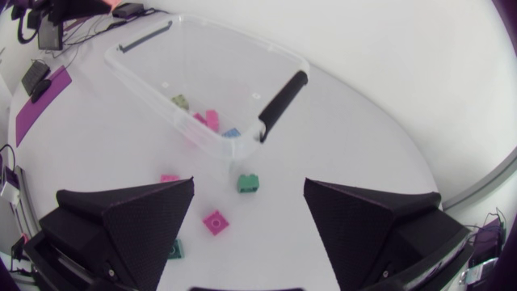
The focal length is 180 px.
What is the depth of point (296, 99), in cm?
45.5
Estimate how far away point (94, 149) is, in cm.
29.1
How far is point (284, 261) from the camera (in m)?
0.246
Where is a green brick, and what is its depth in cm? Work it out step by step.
Position in the image: (248, 184)
Edges: (237, 183), (258, 183)
Span in the image = 258 - 237 = 21 px
Physical span ≈ 3.3 cm
Distance from the camera = focal length × physical span / span in the image = 180 × 3.3 / 21 = 28.3 cm
